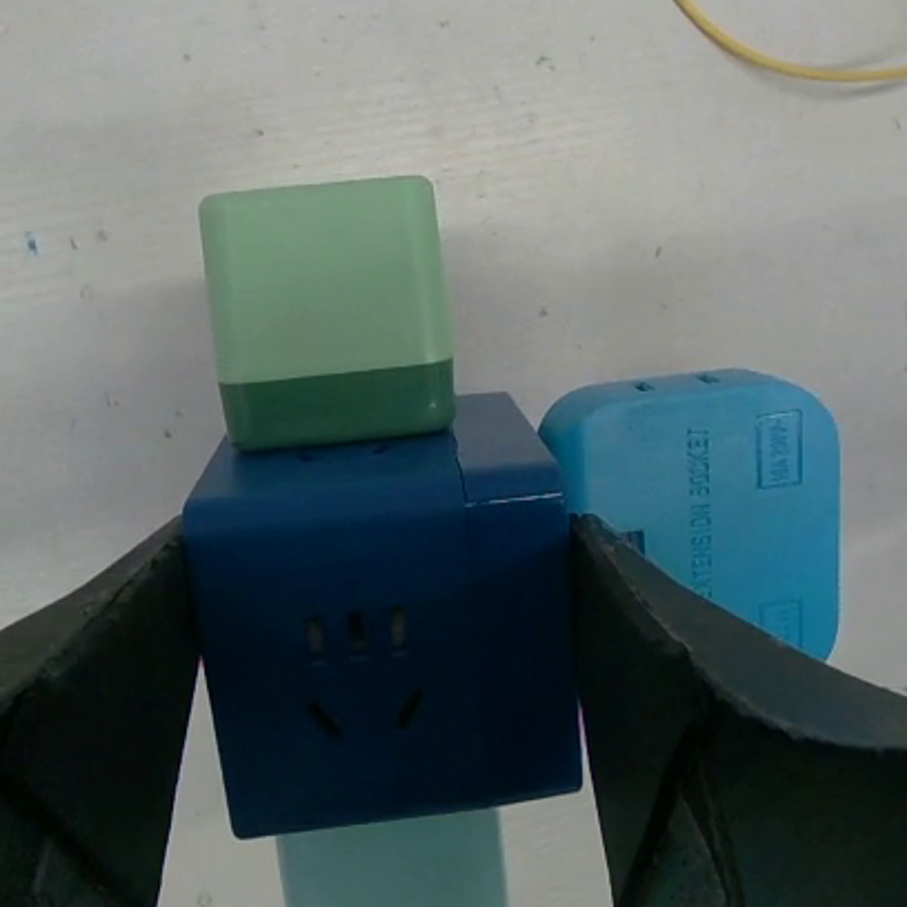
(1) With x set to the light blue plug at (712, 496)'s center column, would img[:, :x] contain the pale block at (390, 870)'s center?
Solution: yes
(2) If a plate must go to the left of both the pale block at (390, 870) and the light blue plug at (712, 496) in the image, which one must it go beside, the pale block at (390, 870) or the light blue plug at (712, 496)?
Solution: the pale block
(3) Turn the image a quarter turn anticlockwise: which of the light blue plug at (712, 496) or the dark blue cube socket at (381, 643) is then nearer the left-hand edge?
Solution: the light blue plug
